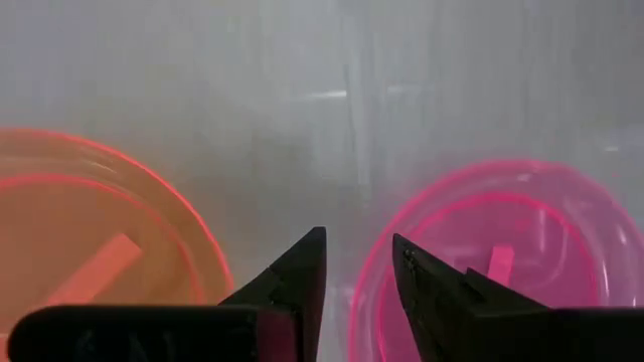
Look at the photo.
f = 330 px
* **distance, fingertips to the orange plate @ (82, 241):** 127 mm
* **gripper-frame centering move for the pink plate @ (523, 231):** 96 mm to the right / 29 mm down
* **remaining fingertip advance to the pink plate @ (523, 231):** 56 mm
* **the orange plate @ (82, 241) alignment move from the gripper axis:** 121 mm to the left / 21 mm down
